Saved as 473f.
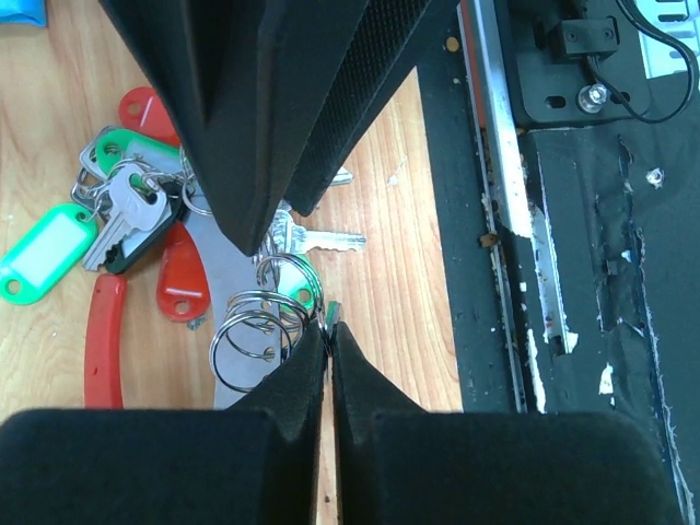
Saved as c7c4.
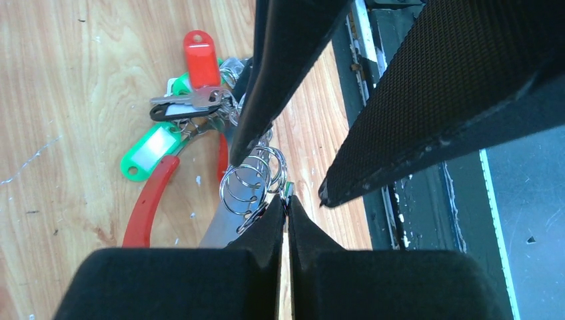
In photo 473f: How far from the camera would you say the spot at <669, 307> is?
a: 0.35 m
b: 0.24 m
b
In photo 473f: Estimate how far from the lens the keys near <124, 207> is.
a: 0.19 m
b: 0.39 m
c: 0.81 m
a
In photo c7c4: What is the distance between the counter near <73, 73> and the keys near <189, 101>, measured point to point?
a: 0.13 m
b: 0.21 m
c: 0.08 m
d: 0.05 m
c
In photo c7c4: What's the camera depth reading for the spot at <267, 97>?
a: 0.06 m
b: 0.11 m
a
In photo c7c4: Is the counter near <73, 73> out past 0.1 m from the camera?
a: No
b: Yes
b
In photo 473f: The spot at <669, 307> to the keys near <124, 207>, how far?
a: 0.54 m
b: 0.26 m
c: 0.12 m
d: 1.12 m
b
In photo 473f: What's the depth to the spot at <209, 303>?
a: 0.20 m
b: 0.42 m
a
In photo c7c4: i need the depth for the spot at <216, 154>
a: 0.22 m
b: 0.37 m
a
